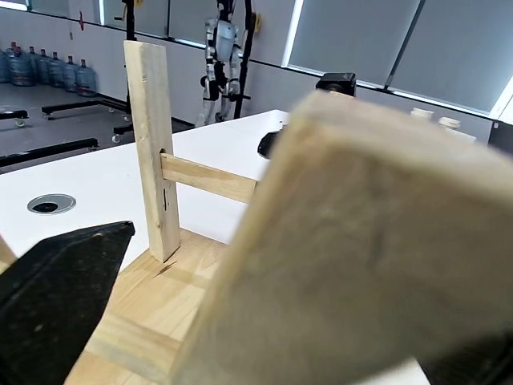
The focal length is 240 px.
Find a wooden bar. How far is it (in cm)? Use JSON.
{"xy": [147, 64], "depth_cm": 20.1}
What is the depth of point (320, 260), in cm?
8.3
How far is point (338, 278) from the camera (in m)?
0.074
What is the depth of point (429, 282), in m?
0.059
